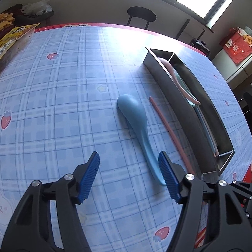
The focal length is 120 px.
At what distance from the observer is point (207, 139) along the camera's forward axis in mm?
153

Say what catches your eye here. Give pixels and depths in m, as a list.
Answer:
- spoon (135,124): 0.161 m

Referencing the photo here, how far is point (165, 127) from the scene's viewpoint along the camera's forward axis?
18.9 centimetres

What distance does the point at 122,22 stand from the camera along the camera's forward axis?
80.3 cm

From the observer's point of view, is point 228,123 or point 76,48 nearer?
point 76,48

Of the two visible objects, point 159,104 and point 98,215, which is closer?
point 98,215

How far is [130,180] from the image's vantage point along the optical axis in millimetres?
141

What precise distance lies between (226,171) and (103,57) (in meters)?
0.389

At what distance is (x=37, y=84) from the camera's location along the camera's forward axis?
153 mm

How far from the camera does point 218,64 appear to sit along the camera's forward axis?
4.084 ft

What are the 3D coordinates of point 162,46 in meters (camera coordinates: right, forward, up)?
(0.123, 0.332, 0.276)

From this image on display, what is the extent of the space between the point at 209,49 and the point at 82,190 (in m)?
2.214

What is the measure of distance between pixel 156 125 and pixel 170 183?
0.380 ft

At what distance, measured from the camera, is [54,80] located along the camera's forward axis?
16.6 centimetres

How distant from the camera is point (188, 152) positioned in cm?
18.4

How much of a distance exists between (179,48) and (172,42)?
44 millimetres

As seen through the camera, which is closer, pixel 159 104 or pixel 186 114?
pixel 186 114

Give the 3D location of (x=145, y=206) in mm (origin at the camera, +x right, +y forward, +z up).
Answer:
(25, 131, -106)
